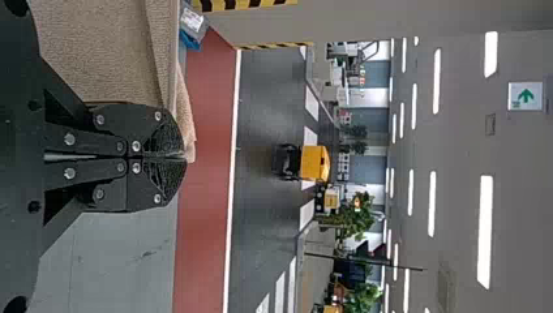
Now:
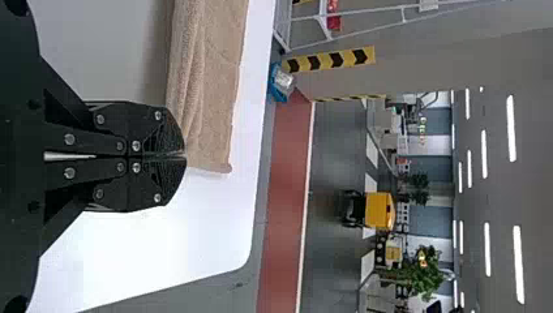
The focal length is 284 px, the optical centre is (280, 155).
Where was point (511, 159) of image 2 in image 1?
[434, 112]
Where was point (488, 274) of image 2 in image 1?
[409, 214]
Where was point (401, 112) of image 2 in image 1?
[342, 64]
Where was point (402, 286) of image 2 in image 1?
[340, 229]
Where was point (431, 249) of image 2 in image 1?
[365, 195]
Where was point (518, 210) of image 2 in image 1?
[436, 158]
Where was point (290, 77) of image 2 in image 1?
[200, 17]
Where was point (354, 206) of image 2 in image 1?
[290, 160]
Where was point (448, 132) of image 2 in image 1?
[386, 85]
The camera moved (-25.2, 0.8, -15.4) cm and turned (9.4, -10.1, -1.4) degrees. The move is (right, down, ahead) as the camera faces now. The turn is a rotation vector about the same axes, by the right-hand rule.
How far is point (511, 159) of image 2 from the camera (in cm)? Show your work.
Match in image 1: (434, 112)
Lens distortion: small
Corrected for the turn = (434, 112) rotated by (-9.4, 10.1, 1.4) degrees = (505, 161)
Shift in x = 505 - 511 = -6 px, too small to triangulate
Estimated depth ≈ 519.8 cm
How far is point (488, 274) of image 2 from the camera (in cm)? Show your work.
Match in image 1: (409, 214)
Lens distortion: small
Corrected for the turn = (409, 214) rotated by (-9.4, 10.1, 1.4) degrees = (483, 279)
Shift in x = 483 - 488 = -5 px, too small to triangulate
Estimated depth ≈ 666.5 cm
